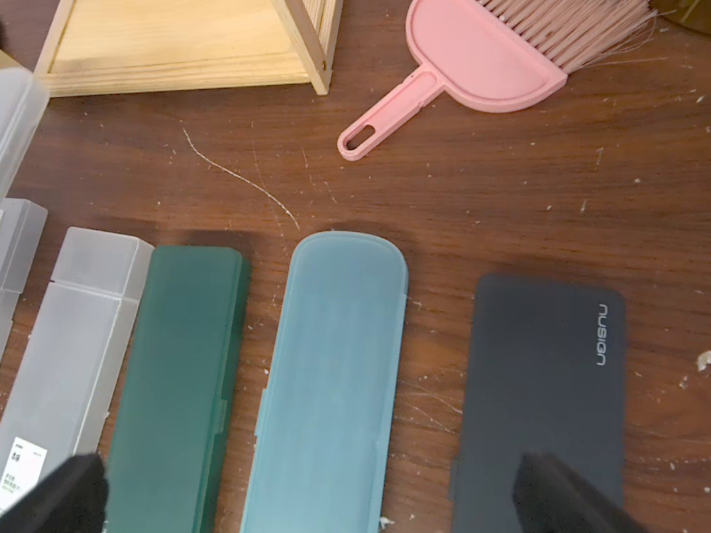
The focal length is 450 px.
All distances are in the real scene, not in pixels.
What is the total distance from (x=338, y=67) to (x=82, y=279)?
0.252 meters

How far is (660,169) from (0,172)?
0.412m

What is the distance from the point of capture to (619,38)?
29.6 centimetres

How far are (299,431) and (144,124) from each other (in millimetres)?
284

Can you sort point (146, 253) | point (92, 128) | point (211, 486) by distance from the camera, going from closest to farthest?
point (211, 486)
point (146, 253)
point (92, 128)

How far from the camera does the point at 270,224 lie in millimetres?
320

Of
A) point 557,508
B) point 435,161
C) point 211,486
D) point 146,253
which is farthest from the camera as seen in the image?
point 146,253

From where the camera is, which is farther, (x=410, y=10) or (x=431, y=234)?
(x=410, y=10)

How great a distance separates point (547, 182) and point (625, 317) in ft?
0.282

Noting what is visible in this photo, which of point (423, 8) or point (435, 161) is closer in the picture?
point (435, 161)

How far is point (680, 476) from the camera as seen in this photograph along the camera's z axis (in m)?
0.242

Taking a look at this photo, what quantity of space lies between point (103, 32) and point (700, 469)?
52.7cm

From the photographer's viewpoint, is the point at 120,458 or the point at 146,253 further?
the point at 146,253

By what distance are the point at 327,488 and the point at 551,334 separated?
0.459 ft

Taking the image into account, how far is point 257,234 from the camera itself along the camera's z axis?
12.62 inches

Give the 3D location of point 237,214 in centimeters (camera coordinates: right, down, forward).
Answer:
(-9.0, -3.8, 32.9)

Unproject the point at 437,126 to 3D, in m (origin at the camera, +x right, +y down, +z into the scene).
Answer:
(0.054, -0.090, 0.312)

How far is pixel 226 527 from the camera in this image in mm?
276

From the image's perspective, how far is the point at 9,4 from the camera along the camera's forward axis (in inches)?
18.94

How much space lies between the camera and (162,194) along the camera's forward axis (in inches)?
13.74

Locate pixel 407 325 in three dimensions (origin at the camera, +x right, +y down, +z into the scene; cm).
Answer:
(3.0, 3.2, 28.3)

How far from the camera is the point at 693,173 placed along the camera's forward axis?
0.896 ft

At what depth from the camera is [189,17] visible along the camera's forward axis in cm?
36.9
